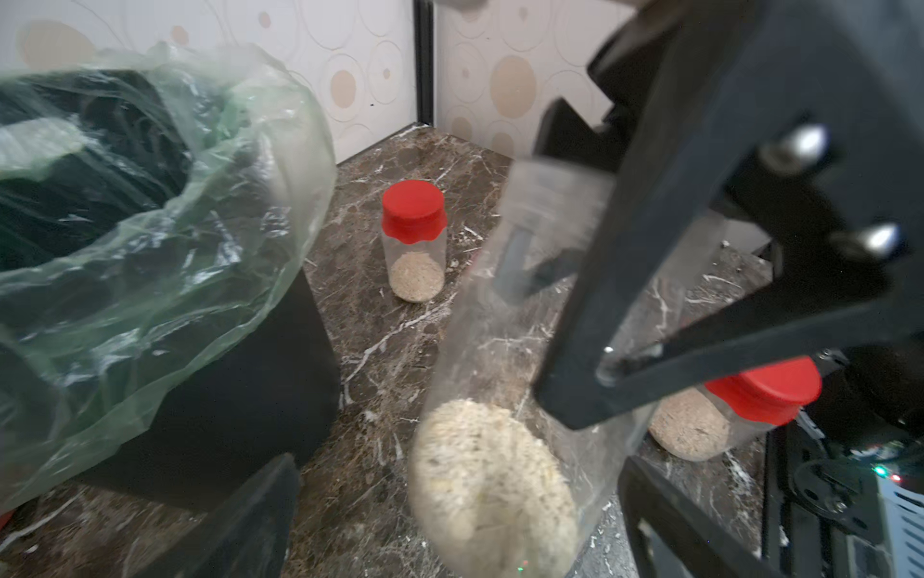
- Measuring horizontal pixel position from the image's left edge, is the red lid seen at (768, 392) nearer to that edge than the jar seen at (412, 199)?
= no
- Is a leftward move in the image the correct choice for getting from the jar to the red lid?
= no
- If this photo were flipped upside down, would the jar appear above the red lid?
= no
- Which fits the blank to make this false, farther from or closer to: 'the red lid is ___ the camera than the jar'?
= farther from
